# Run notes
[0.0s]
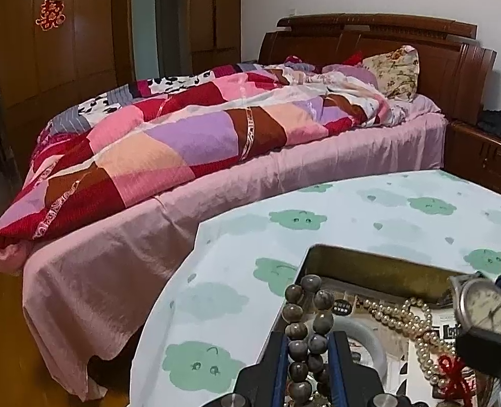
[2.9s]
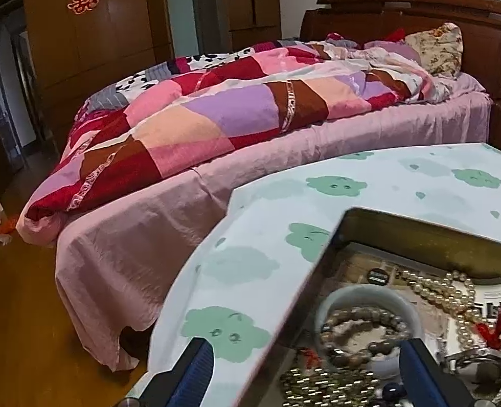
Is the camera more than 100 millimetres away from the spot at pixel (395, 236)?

Yep.

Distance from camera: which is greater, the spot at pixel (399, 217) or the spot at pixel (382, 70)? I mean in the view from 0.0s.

the spot at pixel (382, 70)

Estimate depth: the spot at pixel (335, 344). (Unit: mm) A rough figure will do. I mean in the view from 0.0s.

Roughly 100 millimetres.

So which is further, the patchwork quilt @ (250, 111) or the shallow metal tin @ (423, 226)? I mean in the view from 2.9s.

The patchwork quilt is further.

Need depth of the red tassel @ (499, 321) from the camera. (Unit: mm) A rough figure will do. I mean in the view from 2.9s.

Close to 131 millimetres.

